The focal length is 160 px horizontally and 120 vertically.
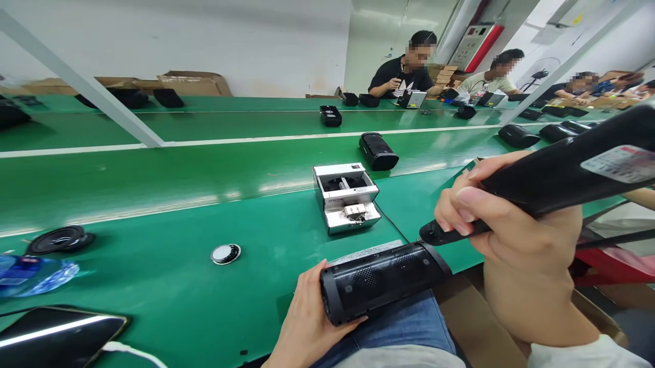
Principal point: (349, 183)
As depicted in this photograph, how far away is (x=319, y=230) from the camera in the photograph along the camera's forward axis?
16.36 inches

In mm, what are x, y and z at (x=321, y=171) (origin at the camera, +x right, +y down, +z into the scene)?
(-67, -38, 381)

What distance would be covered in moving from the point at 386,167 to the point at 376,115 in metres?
1.100

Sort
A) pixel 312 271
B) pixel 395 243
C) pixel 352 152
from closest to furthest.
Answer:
pixel 312 271 → pixel 395 243 → pixel 352 152

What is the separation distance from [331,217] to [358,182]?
5.37 inches

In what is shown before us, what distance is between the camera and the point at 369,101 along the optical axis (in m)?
1.234

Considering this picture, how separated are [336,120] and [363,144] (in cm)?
34.3

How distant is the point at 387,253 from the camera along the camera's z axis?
31.5 centimetres

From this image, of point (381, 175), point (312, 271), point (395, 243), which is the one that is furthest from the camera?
point (381, 175)

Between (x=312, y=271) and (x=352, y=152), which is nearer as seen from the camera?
(x=312, y=271)

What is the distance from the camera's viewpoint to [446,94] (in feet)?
4.000

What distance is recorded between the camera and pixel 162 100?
90.2 cm

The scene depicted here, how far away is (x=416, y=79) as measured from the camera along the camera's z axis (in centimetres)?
154.8

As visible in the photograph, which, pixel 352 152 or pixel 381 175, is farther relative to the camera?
pixel 352 152

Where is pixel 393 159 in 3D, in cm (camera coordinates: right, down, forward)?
(16.0, -11.9, 58.7)

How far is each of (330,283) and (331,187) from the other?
265mm

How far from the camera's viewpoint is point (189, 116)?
0.935 meters

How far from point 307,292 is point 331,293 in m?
0.055

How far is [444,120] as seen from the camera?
1.467m

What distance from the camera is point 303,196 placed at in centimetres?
49.8

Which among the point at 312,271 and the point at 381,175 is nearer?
the point at 312,271

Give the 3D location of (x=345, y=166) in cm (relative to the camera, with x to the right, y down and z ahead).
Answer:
(-1.1, -5.7, 40.2)

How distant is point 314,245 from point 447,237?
308 millimetres
